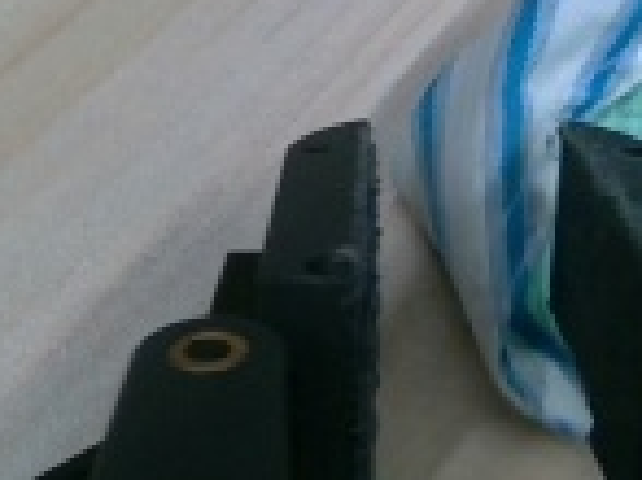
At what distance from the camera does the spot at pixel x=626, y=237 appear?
I'd say 78 millimeters.
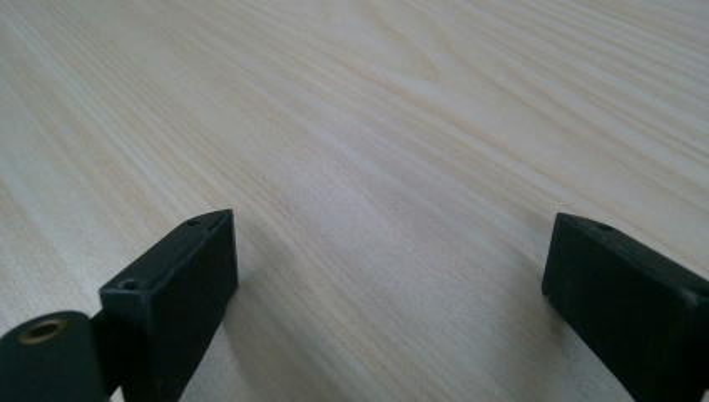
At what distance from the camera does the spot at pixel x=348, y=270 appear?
I'd say 105 millimeters.
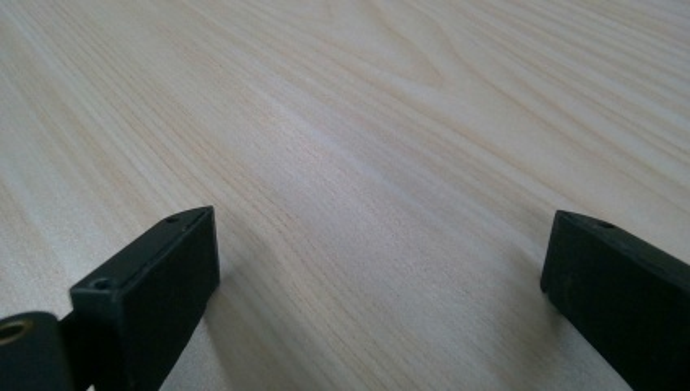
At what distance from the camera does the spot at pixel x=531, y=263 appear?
I'd say 102 millimeters.
